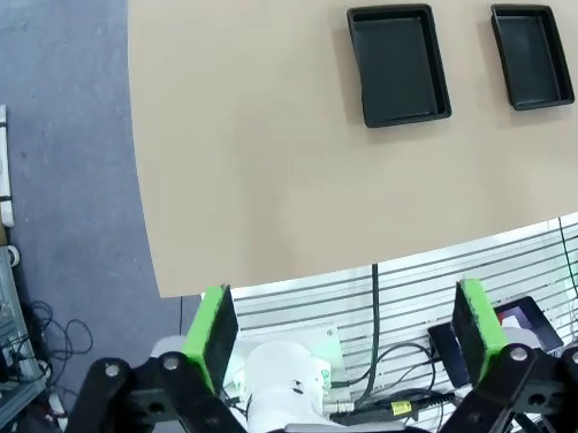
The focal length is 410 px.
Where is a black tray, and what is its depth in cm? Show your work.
Location: (394, 37)
Endpoints: (359, 69), (439, 56)
Size in the image = sqrt((439 - 359)^2 + (69 - 56)^2) = 81 px
True size ≈ 12.8 cm
Depth = focal length * true size / size in the image = 410 * 12.8 / 81 = 64.8 cm
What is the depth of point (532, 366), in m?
0.092
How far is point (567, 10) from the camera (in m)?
0.710
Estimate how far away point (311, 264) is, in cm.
60.6
